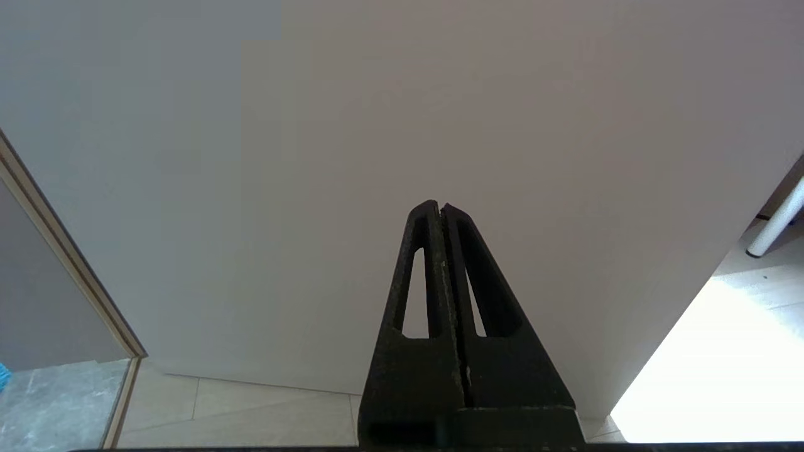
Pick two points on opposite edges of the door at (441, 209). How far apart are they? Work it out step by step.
Real size ≈ 92.0 cm
Opposite edges: (56, 209), (758, 209)
Size in pixels = 758 − 56 = 702 px
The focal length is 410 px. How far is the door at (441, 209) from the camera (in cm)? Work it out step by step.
Depth = focal length × real size / size in pixels = 410 × 92.0 / 702 = 53.7 cm
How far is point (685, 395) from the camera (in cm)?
91.8
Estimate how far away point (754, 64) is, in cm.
37.7
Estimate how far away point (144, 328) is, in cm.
79.2
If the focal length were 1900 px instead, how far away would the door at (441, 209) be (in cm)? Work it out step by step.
Depth = focal length × real size / size in pixels = 1900 × 92.0 / 702 = 249.0 cm
